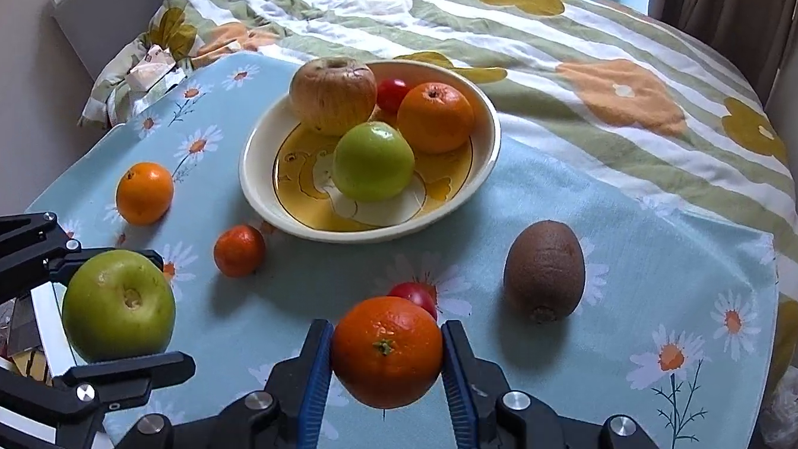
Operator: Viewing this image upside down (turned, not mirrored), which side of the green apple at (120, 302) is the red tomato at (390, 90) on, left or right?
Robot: left
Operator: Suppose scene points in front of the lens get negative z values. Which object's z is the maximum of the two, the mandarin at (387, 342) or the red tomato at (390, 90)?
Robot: the mandarin
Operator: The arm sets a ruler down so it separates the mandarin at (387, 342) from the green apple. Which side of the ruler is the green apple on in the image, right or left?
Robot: left
